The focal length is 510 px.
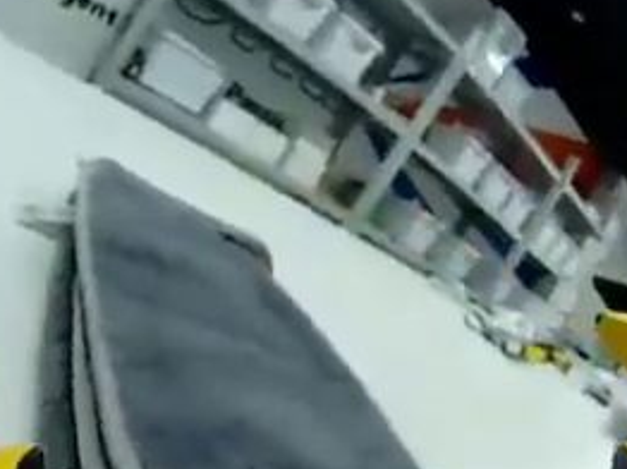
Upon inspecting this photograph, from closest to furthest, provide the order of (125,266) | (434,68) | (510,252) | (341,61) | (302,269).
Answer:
1. (125,266)
2. (302,269)
3. (341,61)
4. (434,68)
5. (510,252)

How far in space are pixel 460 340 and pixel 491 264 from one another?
322.9 centimetres

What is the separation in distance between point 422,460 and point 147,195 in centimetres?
26.9

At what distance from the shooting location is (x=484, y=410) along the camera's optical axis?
0.530 meters

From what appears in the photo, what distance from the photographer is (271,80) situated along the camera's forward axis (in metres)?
2.739

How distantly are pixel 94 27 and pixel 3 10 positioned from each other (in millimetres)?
489

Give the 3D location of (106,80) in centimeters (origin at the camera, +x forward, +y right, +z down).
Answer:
(198.0, -88.6, -65.7)

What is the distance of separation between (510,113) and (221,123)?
5.976 feet

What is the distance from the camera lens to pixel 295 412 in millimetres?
220

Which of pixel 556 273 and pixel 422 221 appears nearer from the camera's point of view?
pixel 422 221

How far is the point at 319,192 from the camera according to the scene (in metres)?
3.000

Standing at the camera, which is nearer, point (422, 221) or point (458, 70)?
point (458, 70)

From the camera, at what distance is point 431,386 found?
0.492 metres

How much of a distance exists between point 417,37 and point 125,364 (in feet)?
9.352

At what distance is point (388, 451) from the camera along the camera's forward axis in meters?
0.235

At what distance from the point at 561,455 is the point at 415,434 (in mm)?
307

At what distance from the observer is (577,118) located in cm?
417.7

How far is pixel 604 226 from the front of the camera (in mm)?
4546

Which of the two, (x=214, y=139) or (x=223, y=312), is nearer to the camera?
(x=223, y=312)

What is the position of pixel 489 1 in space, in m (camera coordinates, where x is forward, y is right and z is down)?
(3.213, 1.254, -1.665)

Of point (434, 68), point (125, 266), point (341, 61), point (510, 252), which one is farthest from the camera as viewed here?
point (510, 252)

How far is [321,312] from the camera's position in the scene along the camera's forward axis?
0.509 meters

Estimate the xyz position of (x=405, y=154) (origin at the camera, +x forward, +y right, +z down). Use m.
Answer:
(2.652, 0.488, -0.425)
